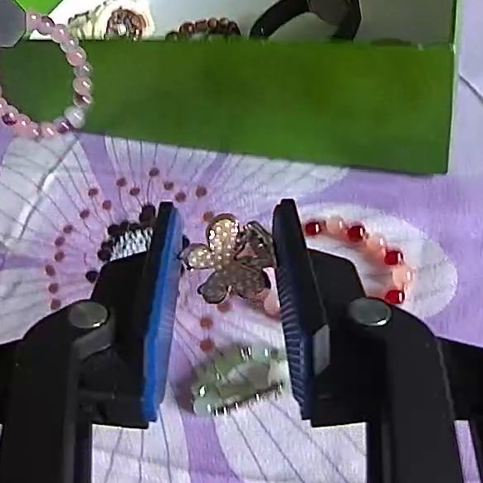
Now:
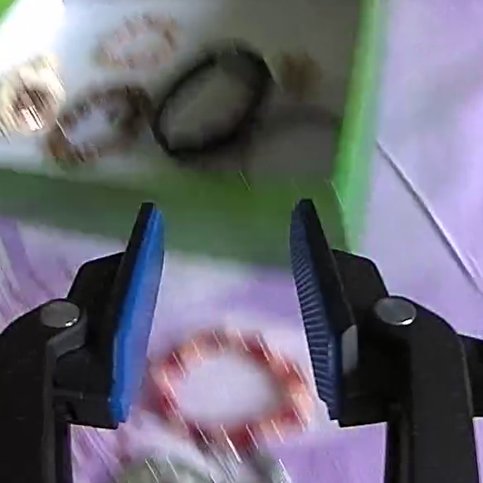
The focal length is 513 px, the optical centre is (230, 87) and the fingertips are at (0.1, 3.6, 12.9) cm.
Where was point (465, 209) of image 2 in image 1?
out of view
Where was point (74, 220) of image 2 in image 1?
[168, 130]
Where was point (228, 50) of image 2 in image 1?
out of view
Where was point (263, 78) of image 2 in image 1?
[352, 15]
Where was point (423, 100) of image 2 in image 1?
out of view
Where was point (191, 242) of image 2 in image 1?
[284, 140]
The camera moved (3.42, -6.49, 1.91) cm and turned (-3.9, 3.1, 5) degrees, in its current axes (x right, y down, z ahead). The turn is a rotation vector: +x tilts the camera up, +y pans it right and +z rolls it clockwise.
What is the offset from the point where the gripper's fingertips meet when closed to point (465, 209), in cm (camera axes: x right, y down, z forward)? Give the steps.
Match in image 1: out of view, so can't triangulate
Depth ≈ 20.7 cm
Right of the camera ≈ 10.5 cm
Down from the camera ≈ 5.5 cm
Offset = (right, down, depth) - fingertips = (10.5, 5.5, 20.7) - (0.1, 3.6, 12.9) = (10.4, 1.9, 7.8) cm
Between the fingers? no
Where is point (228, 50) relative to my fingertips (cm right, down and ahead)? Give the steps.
Match in image 1: out of view, so can't triangulate
Depth ≈ 27.9 cm
Right of the camera = (x - centre x) * depth / focal length = (228 - 230) * 27.9 / 513 = -0.1 cm
Down from the camera = (y - centre y) * depth / focal length = (50 - 87) * 27.9 / 513 = -2.0 cm
Offset = (right, down, depth) - fingertips = (-0.1, -2.0, 27.9) - (0.1, 3.6, 12.9) = (-0.2, -5.6, 15.0) cm
Between the fingers? no
